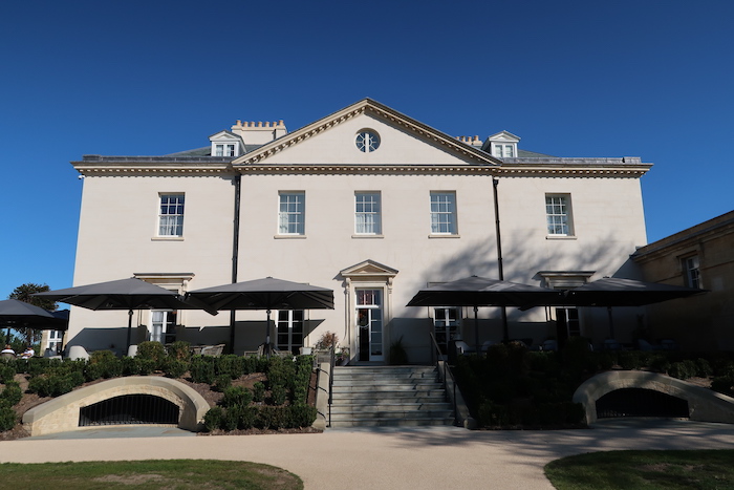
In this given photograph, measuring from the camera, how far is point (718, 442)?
10062 mm

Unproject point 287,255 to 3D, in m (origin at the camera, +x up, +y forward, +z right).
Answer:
(-0.39, 19.75, -2.93)

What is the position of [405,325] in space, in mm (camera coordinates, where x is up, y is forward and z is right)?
(-2921, 19297, 1385)

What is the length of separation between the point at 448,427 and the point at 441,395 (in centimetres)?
169

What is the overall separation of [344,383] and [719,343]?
11.9m

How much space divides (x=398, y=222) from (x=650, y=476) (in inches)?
543

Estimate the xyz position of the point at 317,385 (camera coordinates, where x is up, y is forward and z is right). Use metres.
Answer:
(-3.75, 14.24, -1.33)

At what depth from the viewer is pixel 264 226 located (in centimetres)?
2002

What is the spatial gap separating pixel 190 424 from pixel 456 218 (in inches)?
482

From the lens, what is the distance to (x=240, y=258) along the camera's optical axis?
19.6 meters

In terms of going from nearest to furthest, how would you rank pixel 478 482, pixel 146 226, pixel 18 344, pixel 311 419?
pixel 478 482, pixel 311 419, pixel 146 226, pixel 18 344

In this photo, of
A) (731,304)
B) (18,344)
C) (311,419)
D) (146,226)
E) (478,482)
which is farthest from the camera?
(18,344)

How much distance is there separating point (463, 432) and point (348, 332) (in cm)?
792

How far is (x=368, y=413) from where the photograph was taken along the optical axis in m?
13.3

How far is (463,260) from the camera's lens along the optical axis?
790 inches

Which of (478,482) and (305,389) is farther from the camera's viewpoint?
(305,389)

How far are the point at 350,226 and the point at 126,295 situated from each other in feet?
27.0

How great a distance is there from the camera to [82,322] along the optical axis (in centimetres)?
1917

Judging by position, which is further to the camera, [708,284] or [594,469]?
[708,284]

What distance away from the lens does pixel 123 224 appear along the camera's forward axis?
20.1m

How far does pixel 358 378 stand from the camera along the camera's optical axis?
15344mm

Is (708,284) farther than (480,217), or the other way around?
(480,217)

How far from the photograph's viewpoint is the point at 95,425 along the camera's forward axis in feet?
44.5
